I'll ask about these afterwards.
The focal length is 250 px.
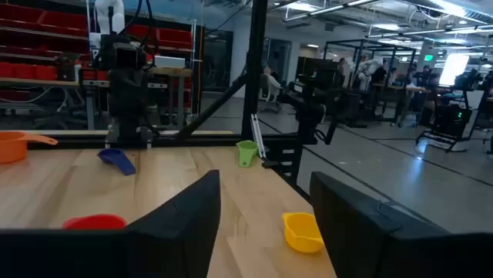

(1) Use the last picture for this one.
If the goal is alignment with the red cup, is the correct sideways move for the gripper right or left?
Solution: Left
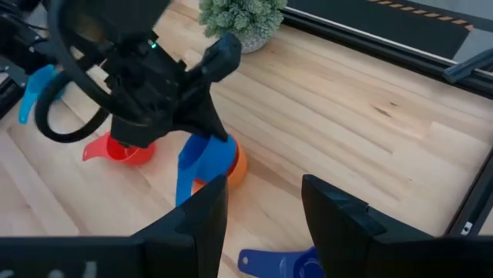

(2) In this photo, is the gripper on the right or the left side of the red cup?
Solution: Right
